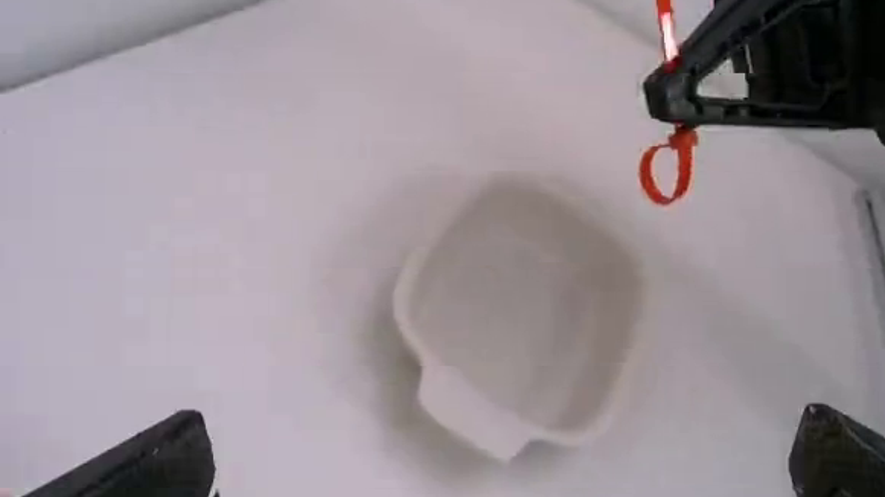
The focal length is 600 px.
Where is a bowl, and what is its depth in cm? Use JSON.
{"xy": [518, 316], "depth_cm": 39.3}
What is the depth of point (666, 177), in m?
0.62
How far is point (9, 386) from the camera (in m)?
0.25
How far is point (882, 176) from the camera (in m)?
0.84
